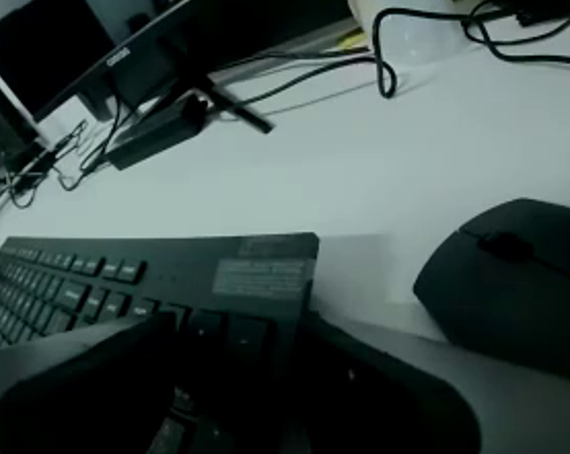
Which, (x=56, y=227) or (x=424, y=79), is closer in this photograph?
(x=424, y=79)

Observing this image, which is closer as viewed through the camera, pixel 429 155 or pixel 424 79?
pixel 429 155

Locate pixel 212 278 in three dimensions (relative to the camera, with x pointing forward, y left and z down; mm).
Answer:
(118, 27, 20)

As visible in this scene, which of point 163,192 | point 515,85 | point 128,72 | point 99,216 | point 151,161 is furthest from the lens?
point 128,72

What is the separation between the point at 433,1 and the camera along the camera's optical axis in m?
0.175

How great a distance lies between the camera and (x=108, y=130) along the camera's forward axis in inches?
19.76

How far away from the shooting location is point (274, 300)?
10.8 cm

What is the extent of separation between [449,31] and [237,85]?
23.7cm

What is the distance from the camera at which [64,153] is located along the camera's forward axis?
0.598 m

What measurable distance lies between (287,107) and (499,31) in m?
0.182

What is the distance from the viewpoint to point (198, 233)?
7.96 inches

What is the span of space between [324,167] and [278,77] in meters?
0.166

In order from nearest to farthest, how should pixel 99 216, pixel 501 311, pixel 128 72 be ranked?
pixel 501 311
pixel 99 216
pixel 128 72

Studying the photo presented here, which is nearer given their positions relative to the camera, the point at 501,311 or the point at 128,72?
the point at 501,311

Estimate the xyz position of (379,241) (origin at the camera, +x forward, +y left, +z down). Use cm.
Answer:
(14.2, -4.3, 0.7)

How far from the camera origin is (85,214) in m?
0.312

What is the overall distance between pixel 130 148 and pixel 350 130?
0.827 feet

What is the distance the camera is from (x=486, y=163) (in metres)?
0.138

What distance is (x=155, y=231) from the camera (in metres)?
0.225

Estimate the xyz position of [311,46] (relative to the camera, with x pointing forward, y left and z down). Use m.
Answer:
(0.313, -0.035, -0.201)

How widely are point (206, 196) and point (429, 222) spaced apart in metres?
0.151

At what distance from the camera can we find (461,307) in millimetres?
93

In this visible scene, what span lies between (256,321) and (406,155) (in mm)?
119
